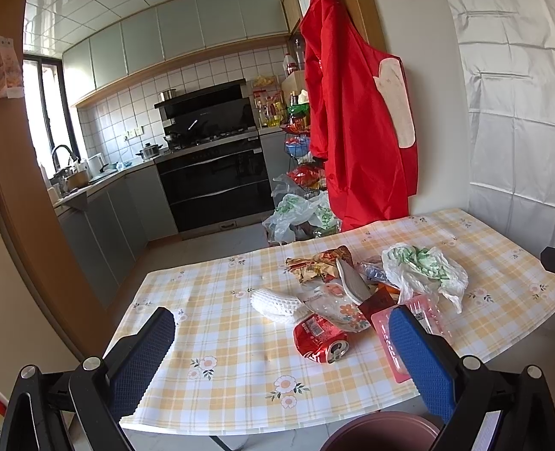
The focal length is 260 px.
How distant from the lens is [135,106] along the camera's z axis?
2.276 meters

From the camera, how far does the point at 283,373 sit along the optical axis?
431 mm

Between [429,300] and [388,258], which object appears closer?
[429,300]

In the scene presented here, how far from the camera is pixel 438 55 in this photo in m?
0.642

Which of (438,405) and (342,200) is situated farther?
(342,200)

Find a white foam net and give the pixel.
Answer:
[274, 305]

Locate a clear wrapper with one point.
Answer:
[335,310]

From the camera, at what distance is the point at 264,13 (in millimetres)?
1800

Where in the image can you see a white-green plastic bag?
(423, 267)

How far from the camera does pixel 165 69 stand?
206.7cm

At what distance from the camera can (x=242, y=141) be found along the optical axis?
205.2 cm

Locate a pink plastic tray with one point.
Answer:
(386, 339)

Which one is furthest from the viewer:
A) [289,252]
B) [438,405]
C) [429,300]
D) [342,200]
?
[342,200]

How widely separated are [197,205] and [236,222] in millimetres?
379

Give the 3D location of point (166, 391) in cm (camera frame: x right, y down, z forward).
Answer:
(-22.2, 32.8, 41.6)

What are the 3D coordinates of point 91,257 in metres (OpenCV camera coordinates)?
(-1.166, 0.194, 1.350)

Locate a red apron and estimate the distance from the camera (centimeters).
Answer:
(354, 127), 73.0 centimeters

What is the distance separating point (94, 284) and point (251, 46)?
2.364 meters

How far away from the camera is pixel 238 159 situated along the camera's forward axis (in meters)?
2.110

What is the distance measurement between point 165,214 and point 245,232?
75.4 cm

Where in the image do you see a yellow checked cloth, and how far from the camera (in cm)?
(216,333), 55.7 cm

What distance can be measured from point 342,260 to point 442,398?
535 millimetres

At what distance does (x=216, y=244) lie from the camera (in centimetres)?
211.8
